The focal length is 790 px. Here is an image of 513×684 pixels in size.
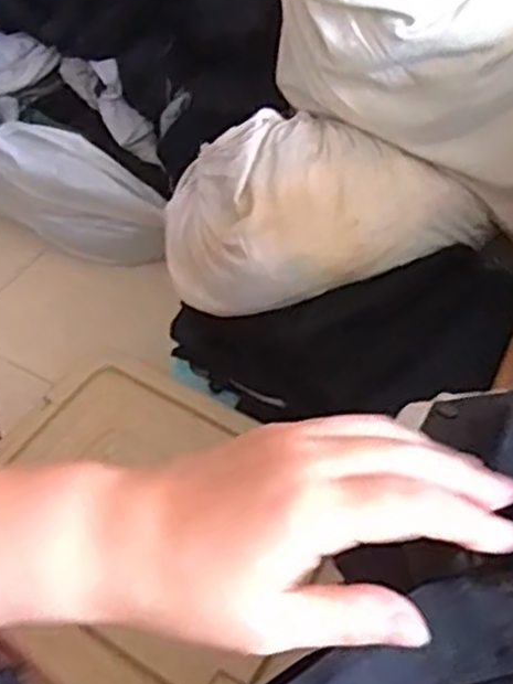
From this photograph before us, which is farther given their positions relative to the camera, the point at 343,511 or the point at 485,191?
the point at 485,191

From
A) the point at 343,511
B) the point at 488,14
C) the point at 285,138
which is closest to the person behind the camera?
the point at 343,511

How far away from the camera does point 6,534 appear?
1.061 ft

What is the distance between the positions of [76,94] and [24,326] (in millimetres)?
459

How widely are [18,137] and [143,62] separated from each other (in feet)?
0.827

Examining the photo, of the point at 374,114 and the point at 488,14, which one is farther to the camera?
the point at 374,114

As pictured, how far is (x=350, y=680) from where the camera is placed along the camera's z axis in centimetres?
32.8

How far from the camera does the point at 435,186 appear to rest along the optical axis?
0.875 meters

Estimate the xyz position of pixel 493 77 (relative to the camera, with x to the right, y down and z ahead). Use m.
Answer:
(0.244, -0.272, 0.790)

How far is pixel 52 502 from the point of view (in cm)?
33.1

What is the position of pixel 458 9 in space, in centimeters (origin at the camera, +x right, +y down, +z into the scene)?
(19.8, -32.5, 74.1)

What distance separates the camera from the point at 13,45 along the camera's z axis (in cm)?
139.0

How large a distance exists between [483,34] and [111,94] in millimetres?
828

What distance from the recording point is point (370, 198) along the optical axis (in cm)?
82.5

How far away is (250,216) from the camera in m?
0.815

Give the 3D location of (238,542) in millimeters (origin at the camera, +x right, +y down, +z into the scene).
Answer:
(-7, 72, 303)

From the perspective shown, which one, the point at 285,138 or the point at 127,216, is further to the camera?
the point at 127,216

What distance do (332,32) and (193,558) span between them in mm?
632

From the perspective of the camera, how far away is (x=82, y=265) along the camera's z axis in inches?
58.41

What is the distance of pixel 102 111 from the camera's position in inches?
56.36

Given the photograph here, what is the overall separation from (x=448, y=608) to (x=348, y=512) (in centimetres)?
7.7

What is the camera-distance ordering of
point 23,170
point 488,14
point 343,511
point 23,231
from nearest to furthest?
point 343,511, point 488,14, point 23,170, point 23,231

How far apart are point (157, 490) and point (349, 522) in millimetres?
78
